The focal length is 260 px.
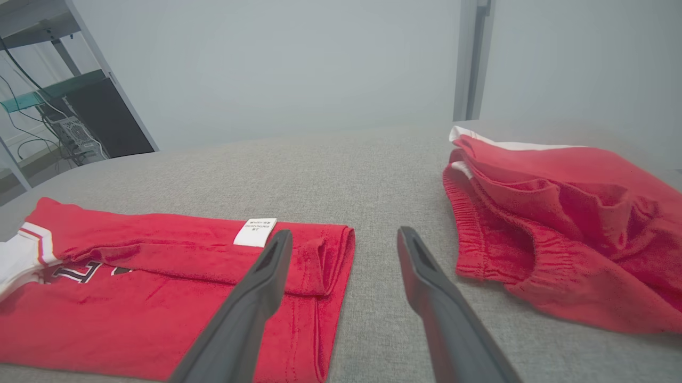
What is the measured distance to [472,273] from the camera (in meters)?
0.168

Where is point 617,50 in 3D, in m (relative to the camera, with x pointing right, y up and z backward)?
(0.606, 0.357, -0.535)

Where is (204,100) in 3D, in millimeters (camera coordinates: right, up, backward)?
(-398, 329, -762)

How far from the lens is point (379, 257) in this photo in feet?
0.665

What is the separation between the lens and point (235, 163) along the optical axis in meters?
0.391

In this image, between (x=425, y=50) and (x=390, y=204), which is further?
(x=425, y=50)

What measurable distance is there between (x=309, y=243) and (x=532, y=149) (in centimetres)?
20.1

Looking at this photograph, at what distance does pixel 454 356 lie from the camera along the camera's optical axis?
0.201 feet

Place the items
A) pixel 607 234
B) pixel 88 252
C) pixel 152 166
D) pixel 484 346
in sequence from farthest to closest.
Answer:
pixel 152 166 → pixel 88 252 → pixel 607 234 → pixel 484 346

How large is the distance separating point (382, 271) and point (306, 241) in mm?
62

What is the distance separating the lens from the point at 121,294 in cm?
21.2

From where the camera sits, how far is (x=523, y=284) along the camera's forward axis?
0.467 feet

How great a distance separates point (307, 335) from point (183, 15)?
0.823 meters

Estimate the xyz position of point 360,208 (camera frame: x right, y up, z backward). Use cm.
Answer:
(1.9, 0.4, -24.9)

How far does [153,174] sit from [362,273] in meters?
0.411

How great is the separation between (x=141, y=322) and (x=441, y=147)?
13.67 inches

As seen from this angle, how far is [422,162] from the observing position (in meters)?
0.303

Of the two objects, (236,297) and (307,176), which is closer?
(236,297)

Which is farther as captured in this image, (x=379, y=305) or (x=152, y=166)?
(x=152, y=166)

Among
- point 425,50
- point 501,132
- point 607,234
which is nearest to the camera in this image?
point 607,234

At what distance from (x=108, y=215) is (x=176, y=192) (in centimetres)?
7.8

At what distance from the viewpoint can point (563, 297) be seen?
14.0 centimetres

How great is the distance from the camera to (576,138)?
0.305 meters
